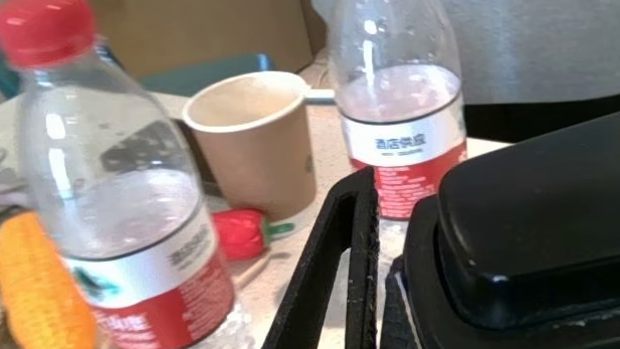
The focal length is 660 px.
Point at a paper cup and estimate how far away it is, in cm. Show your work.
Pixel: (252, 138)
Edge pixels: (193, 134), (310, 150)
Span in pixels = sqrt((310 - 193)^2 + (150 - 134)^2) = 118 px
Real span ≈ 7.3 cm
Distance = focal length * real span / span in pixels = 660 * 7.3 / 118 = 40.8 cm
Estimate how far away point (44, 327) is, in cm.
35.8
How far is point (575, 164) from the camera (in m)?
0.079
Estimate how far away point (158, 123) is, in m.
0.258
